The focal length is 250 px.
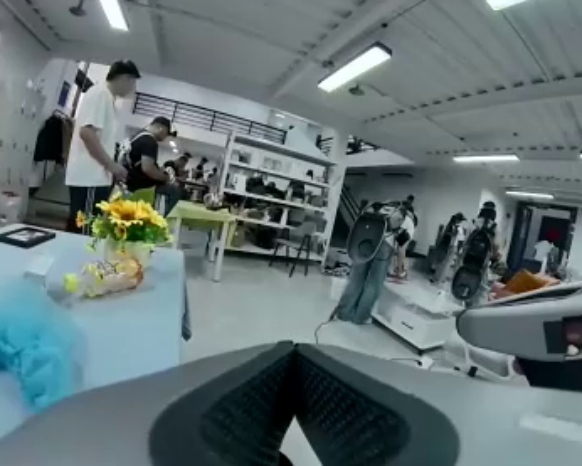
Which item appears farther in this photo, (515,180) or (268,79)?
(515,180)

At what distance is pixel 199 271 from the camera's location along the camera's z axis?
2.879 m

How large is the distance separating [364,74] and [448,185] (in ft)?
12.516

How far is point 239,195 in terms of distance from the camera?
3877 mm

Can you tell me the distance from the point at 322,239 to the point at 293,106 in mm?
2404

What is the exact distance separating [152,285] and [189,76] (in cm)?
412.6

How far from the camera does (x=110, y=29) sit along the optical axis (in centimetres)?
242.2

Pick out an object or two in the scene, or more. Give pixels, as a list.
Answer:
- tuft [24, 342]

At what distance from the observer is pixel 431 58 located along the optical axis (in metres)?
2.159

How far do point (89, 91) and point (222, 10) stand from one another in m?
1.733

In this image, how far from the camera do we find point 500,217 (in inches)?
196.58

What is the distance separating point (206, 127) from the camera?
520.4cm

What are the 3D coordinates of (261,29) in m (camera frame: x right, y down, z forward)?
(-0.326, -2.285, 2.348)

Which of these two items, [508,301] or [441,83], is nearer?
[508,301]

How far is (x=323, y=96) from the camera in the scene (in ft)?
12.902

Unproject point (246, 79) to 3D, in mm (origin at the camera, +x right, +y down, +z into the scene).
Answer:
(-739, -2543, 3760)

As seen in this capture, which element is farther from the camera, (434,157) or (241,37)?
(434,157)

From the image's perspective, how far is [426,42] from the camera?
194.9cm
